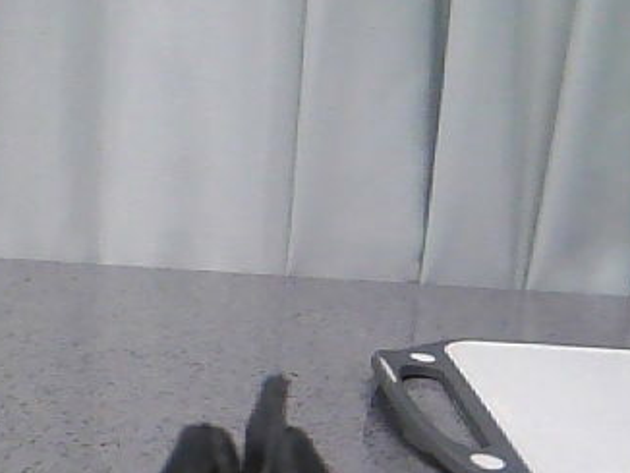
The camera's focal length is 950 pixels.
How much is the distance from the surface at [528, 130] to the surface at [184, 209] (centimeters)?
approximately 29.1 cm
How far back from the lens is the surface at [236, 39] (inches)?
approximately 29.8 in
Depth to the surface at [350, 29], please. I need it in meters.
approximately 0.762 m
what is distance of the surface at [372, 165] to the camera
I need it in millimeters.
approximately 787 mm
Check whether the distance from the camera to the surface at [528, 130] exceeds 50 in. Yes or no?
no
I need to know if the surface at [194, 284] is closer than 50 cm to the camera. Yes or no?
no
